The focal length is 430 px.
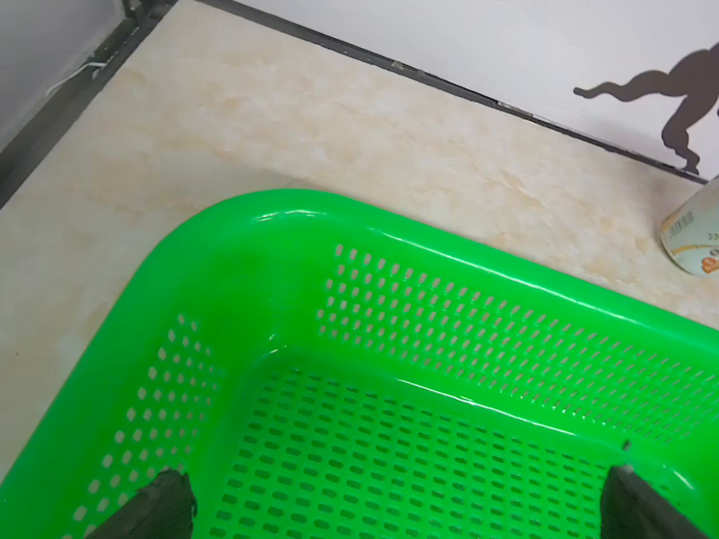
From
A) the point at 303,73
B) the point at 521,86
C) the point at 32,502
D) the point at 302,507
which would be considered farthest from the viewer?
the point at 521,86

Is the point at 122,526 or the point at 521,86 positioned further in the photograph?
the point at 521,86

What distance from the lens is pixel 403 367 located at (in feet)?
0.850

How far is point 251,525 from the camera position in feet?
0.711

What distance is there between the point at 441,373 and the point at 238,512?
0.412 ft

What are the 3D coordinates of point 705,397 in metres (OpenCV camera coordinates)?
(0.197, 0.068, 0.232)

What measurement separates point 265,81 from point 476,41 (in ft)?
0.728

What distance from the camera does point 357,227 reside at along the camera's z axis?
0.203 metres

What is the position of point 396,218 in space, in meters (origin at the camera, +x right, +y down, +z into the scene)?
(0.019, -0.024, 0.208)

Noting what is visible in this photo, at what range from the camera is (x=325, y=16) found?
43.6 cm

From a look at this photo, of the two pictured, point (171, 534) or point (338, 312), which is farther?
point (338, 312)

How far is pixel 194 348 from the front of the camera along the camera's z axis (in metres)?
0.197

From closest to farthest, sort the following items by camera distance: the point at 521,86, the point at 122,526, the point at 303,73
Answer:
the point at 122,526 → the point at 303,73 → the point at 521,86

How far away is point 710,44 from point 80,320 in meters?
0.576

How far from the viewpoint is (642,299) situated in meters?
0.349

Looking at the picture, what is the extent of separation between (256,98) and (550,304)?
0.284 m

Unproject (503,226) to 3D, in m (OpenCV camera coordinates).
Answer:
(0.124, -0.035, 0.355)

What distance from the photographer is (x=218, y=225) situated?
187 mm

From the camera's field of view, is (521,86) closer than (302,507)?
No

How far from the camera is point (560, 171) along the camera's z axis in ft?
1.341

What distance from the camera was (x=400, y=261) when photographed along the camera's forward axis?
20.9cm

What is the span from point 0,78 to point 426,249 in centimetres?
33.3

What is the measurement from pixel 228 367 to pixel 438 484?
0.130 metres
